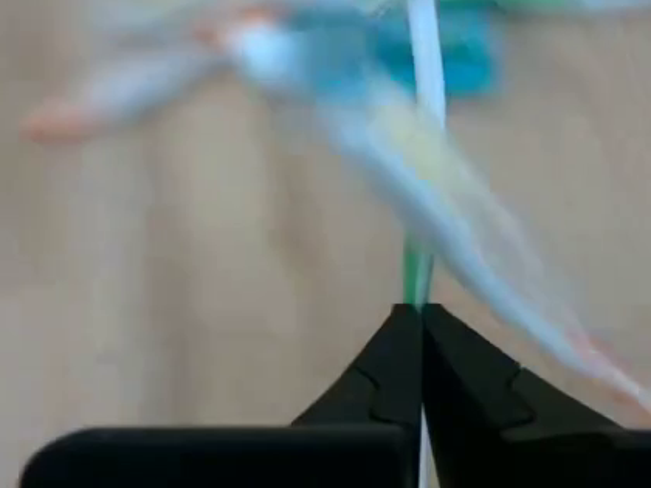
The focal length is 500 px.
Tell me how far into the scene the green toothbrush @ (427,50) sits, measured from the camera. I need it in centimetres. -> 18.0 cm
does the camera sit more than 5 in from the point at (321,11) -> yep
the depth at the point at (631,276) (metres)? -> 0.155 m
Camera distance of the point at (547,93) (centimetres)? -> 16.9 cm
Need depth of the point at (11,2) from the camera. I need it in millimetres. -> 226 mm
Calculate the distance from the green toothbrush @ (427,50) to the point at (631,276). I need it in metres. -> 0.106 m
